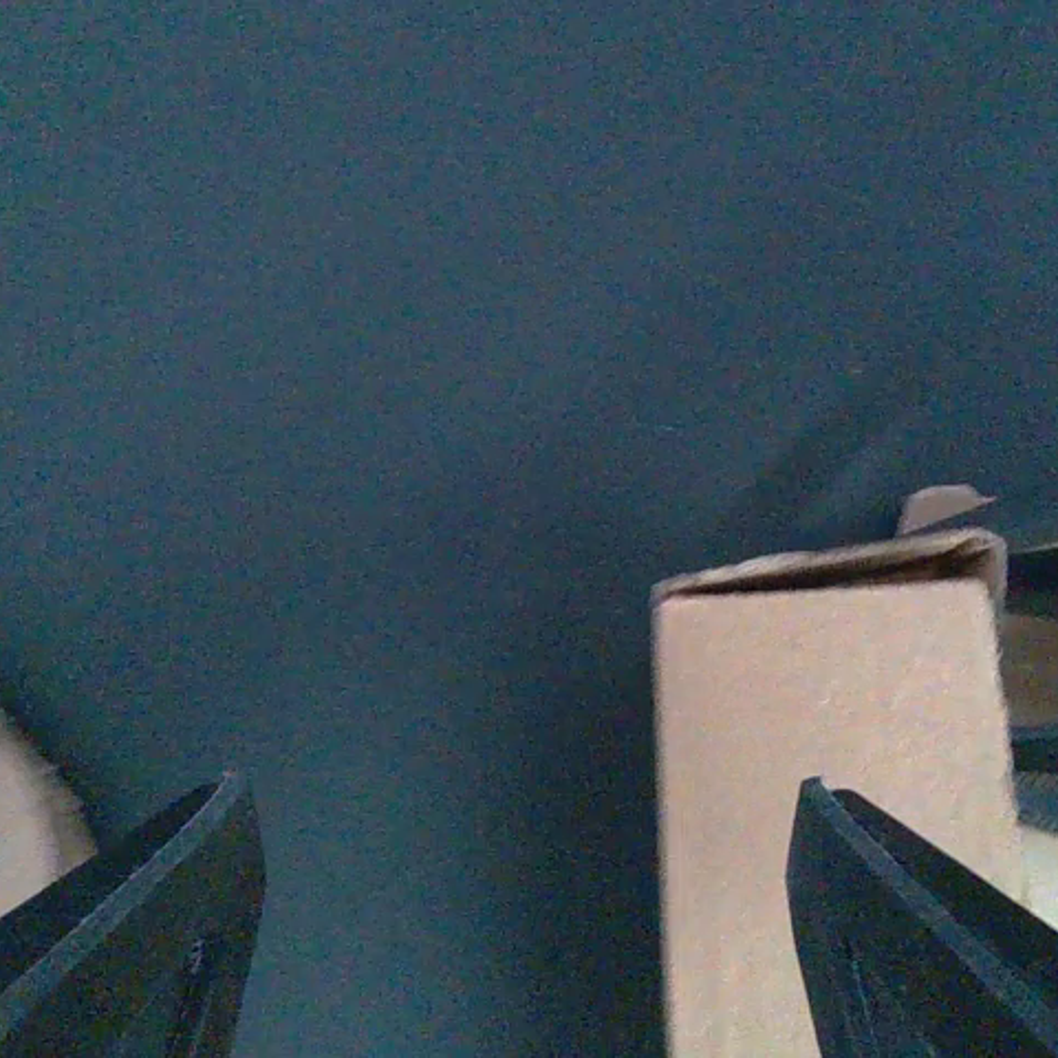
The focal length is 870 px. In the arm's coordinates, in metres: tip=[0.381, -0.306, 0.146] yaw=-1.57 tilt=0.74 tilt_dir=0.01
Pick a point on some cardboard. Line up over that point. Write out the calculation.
Cardboard: at (843, 666)
Going straight down, the gripper lands at: (533, 815)
Offset right in the image ≈ 0.049 m
Offset up in the image ≈ 0.024 m
Image right, in the arm's axes = (cos(yaw), sin(yaw)) = (cos(-1.57), sin(-1.57)) = (0.001, -1.000)
Image up, in the arm's axes = (-sin(yaw), cos(yaw)) = (1.000, 0.001)
Move = offset right × image right + offset up × image up = 0.049 × (0.001, -1.000) + 0.024 × (1.000, 0.001) = (0.024, -0.049) m
Target = tip + move = (0.381, -0.306) + (0.024, -0.049) = (0.405, -0.355) m
Length of the move = √(0.024² + (-0.049)²) = 0.055 m
Lined up before moving (within 0.02 m)? 0.055 ≥ 0.02, so no
